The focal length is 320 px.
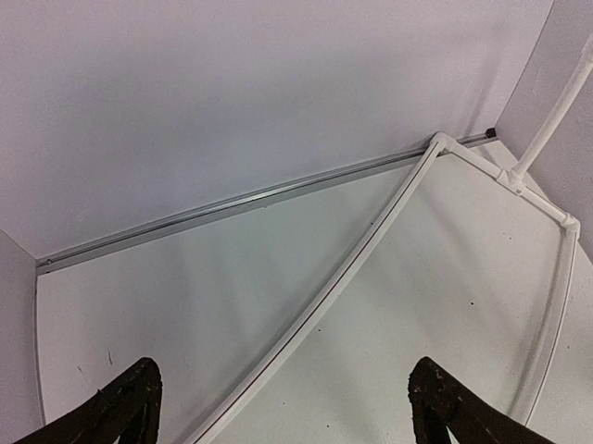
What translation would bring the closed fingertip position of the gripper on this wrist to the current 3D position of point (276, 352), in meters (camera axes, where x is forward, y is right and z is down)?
(0.324, -0.018, 0.141)

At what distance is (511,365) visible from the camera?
386 millimetres

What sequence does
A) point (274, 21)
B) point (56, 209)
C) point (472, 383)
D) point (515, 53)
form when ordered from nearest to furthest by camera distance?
point (274, 21)
point (472, 383)
point (56, 209)
point (515, 53)

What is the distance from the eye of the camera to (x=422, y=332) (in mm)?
431

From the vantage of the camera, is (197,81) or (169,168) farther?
(169,168)

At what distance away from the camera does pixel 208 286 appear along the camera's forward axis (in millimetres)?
477

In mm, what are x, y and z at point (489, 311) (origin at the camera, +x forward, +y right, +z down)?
(442, 338, 160)

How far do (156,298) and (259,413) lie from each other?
23.9 cm

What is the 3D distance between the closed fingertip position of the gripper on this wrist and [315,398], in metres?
0.352

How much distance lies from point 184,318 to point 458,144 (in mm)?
643

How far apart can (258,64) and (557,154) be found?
693 millimetres

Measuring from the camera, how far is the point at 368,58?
1.439ft

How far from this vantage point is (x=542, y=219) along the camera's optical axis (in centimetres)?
54.4

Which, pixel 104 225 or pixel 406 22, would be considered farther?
pixel 104 225

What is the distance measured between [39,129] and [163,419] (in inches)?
17.36

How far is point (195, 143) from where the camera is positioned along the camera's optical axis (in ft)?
1.519

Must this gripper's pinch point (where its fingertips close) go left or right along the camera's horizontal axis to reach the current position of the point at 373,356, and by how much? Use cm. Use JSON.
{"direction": "right", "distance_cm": 12.2}

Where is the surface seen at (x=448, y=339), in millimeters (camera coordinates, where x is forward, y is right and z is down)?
(421, 248, 190)

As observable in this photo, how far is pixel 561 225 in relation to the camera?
532mm

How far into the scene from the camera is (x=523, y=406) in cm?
34.4

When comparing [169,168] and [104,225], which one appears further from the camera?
[104,225]

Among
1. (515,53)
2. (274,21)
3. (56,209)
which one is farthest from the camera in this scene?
(515,53)

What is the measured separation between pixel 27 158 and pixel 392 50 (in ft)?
1.920

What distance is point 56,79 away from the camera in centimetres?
29.1

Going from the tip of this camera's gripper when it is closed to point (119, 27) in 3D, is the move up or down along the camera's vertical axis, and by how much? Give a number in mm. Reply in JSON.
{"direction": "up", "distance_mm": 269}

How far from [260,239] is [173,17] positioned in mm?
363

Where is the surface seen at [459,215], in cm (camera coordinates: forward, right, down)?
(54.9, 32.8, -0.1)
